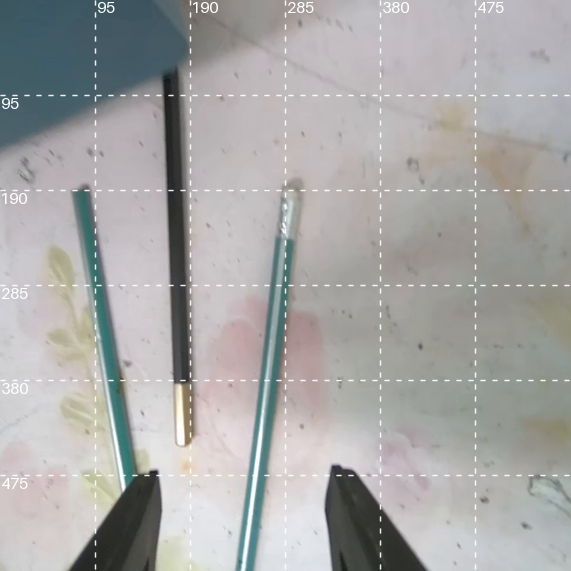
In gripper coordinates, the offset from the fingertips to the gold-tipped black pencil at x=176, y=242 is three centimetres to the left, two centimetres up and nine centimetres forward.
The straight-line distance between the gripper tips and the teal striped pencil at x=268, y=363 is seven centimetres.
